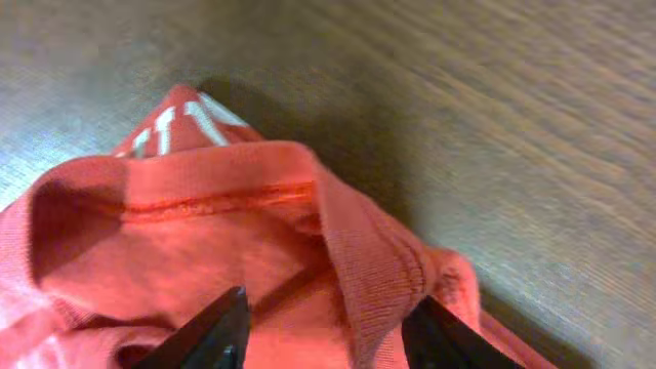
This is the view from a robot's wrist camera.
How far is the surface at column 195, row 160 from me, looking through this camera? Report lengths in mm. 105 millimetres
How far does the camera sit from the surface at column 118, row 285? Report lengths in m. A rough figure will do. 0.10 metres
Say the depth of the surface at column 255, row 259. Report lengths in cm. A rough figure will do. 10 centimetres
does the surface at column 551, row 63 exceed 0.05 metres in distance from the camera yes
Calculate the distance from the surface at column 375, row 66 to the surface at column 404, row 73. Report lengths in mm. 12 millimetres
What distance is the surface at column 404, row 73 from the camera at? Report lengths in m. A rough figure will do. 0.13 metres
